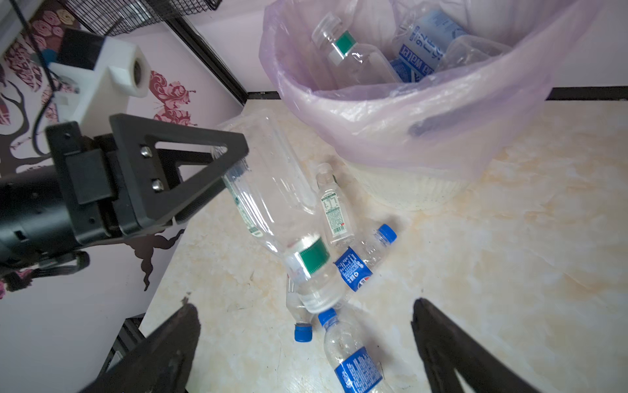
On the screen, to get to the white-and-green label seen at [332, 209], which vertical direction does the blue cap seen at [302, 328] need to take? Up
To align with the stationary gripper, must the white-and-green label move right? Write 1 for yes and 0 for no. 0
